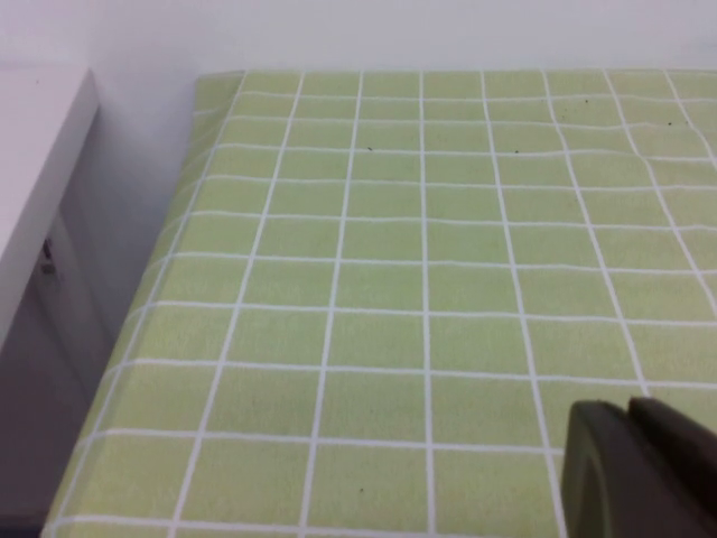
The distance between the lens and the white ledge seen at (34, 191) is 47.1 cm.
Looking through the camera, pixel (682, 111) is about 51.9 cm away.
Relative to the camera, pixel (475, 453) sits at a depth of 28.9 cm.
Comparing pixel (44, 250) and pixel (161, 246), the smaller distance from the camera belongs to pixel (161, 246).
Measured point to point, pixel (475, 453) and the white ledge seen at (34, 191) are 35.4 cm apart.
